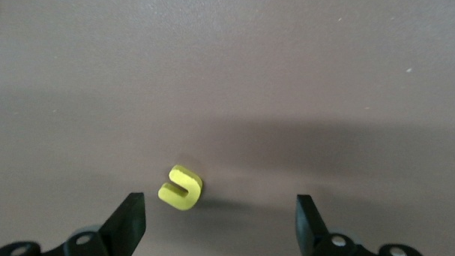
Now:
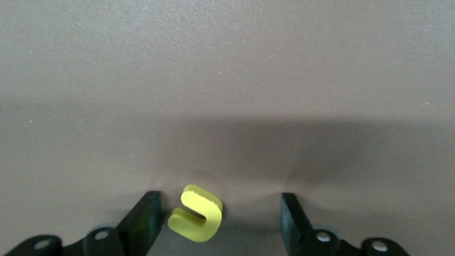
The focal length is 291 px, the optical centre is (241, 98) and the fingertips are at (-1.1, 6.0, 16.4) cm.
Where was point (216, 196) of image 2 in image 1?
[197, 175]
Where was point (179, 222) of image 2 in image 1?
[167, 194]
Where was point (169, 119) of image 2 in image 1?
[162, 112]
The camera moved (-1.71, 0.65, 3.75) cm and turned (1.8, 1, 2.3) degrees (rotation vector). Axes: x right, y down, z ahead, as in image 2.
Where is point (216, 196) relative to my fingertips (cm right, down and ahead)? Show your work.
Same point in image 1: (197, 175)
Lens distortion: small
Corrected for the turn = (197, 175) rotated by (-1.8, -1, -2.3) degrees = (195, 187)
Parallax in x = 195 - 216 = -21 px
Pixels from centre = 195 - 241 = -46 px
Depth = (focal length · move right - pixels from centre · move ahead) / parallax = (291 · (-1.71) - (-46) · 3.75) / (-21) = (-497.61 - (-172.5)) / (-21) = -325.11 / (-21) = 15.5 cm
Right of the camera = (x - centre x) · depth / focal length = (216 - 241) · 15.5 / 291 = -1.3 cm
Down from the camera = (y - centre y) · depth / focal length = (196 - 98) · 15.5 / 291 = 5.2 cm
Offset = (right, down, depth) - fingertips = (-1.3, 5.2, 15.5) - (-1.1, 6.0, 16.4) = (-0.2, -0.8, -0.9) cm
Between the fingers? yes
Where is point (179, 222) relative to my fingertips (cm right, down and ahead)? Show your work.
Same point in image 1: (167, 194)
Lens distortion: small
Corrected for the turn = (167, 194) rotated by (-1.8, -1, -2.3) degrees = (165, 208)
Parallax in x = 165 - 179 = -14 px
Pixels from centre = 165 - 241 = -76 px
Depth = (focal length · move right - pixels from centre · move ahead) / parallax = (291 · (-1.71) - (-76) · 3.75) / (-14) = (-497.61 - (-285)) / (-14) = -212.61 / (-14) = 15.2 cm
Right of the camera = (x - centre x) · depth / focal length = (179 - 241) · 15.2 / 291 = -3.2 cm
Down from the camera = (y - centre y) · depth / focal length = (222 - 98) · 15.2 / 291 = 6.5 cm
Offset = (right, down, depth) - fingertips = (-3.2, 6.5, 15.2) - (-1.1, 6.0, 16.4) = (-2.1, 0.5, -1.2) cm
Between the fingers? maybe
